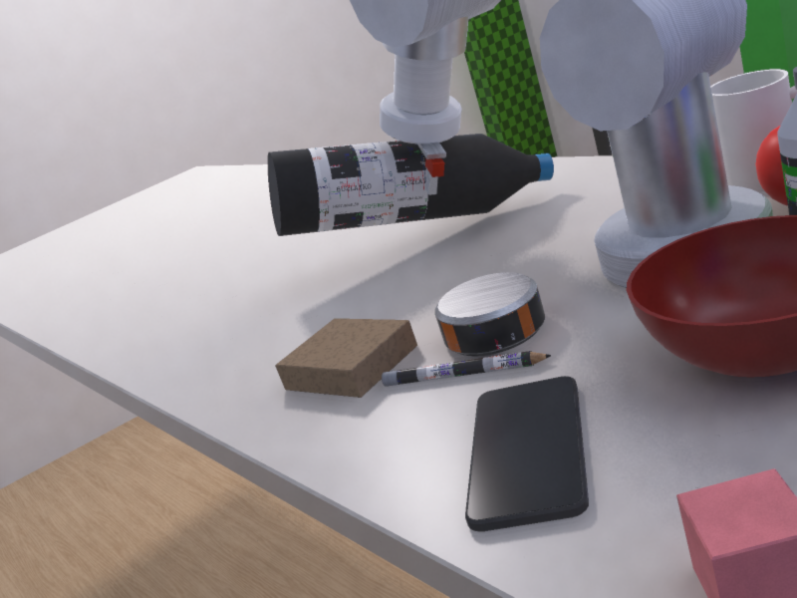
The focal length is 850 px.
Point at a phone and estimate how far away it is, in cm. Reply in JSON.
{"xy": [527, 456], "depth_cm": 51.1}
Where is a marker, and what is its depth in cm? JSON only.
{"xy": [462, 368], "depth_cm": 64.0}
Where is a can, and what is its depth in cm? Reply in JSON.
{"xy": [490, 314], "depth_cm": 64.9}
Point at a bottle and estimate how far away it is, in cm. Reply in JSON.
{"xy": [394, 182], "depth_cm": 87.7}
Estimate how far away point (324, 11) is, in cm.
306.8
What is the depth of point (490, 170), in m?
0.902
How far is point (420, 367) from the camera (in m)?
0.656
